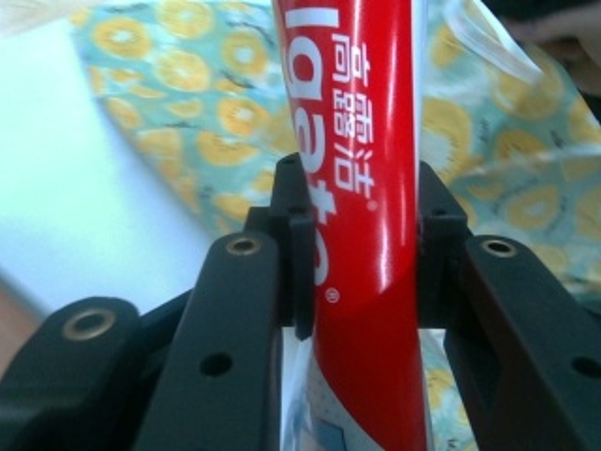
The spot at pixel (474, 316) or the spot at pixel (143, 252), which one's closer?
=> The spot at pixel (474, 316).
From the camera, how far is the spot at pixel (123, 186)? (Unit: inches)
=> 11.8 inches.
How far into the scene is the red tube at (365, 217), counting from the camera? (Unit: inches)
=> 3.3 inches.
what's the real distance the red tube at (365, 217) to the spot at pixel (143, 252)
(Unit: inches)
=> 8.9 inches.
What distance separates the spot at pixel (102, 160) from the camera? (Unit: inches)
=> 12.1 inches.
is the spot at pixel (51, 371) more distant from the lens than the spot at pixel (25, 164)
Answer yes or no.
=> No.
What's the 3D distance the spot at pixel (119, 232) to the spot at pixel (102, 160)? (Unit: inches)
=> 2.5 inches.
